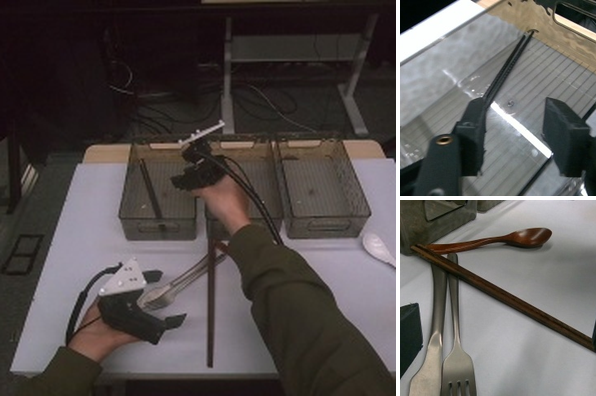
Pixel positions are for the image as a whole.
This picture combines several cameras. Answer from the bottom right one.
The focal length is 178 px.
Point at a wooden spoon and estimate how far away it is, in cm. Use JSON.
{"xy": [514, 238], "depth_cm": 24.9}
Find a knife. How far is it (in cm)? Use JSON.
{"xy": [434, 335], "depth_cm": 14.7}
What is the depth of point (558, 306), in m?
0.191
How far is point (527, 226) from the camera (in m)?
0.309
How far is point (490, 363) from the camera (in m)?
0.142
